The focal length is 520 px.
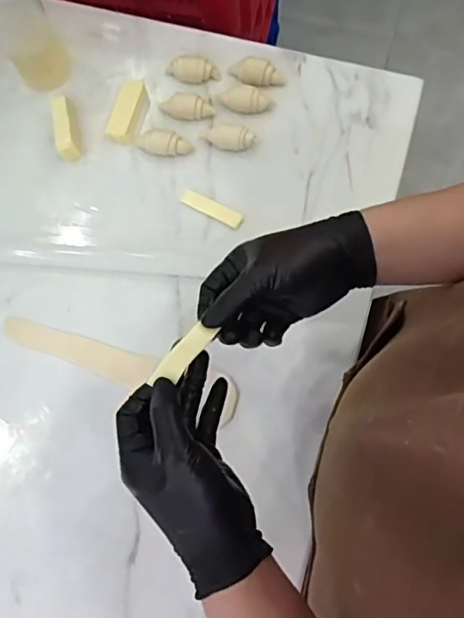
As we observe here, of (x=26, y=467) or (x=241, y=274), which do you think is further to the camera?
(x=26, y=467)

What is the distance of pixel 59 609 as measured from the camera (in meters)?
0.524

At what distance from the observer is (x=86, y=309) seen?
60.3 cm

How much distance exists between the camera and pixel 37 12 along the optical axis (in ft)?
2.007

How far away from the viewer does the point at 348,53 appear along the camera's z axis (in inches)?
75.78

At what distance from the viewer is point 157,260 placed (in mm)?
604

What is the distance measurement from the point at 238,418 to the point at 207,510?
22.1 centimetres

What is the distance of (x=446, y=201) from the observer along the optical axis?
398mm

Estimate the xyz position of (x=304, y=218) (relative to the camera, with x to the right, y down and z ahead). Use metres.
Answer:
(0.087, -0.110, 0.624)

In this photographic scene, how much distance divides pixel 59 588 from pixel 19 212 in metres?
0.419

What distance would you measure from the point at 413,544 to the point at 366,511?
0.196ft

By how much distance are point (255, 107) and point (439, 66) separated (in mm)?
1517

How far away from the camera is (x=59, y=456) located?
56.3cm

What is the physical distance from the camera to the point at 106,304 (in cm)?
60.3

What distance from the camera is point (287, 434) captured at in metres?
0.554

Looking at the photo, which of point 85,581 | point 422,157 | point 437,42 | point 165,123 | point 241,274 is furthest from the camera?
point 437,42

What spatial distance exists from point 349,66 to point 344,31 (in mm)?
1392

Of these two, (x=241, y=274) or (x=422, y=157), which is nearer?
(x=241, y=274)

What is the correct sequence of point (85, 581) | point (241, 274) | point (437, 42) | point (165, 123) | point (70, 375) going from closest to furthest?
point (241, 274) < point (85, 581) < point (70, 375) < point (165, 123) < point (437, 42)

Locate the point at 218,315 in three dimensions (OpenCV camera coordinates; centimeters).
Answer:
(-1.1, 0.5, 41.2)

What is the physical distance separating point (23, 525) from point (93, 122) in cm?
48.3

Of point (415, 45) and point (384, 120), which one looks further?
point (415, 45)

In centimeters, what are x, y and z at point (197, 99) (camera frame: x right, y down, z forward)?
(-4.4, -26.2, 64.3)
